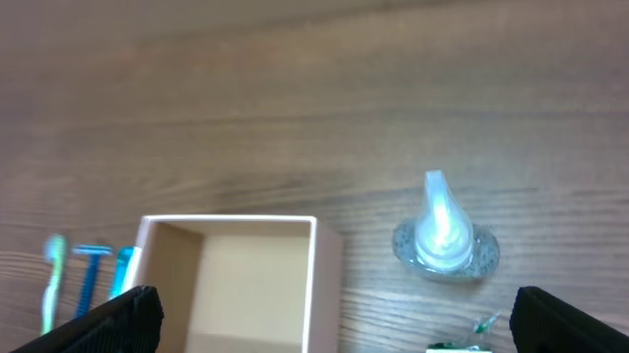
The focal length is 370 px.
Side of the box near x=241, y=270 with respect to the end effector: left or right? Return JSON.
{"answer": "left"}

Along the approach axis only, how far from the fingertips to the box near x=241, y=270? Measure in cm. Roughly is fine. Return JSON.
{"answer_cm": 28}

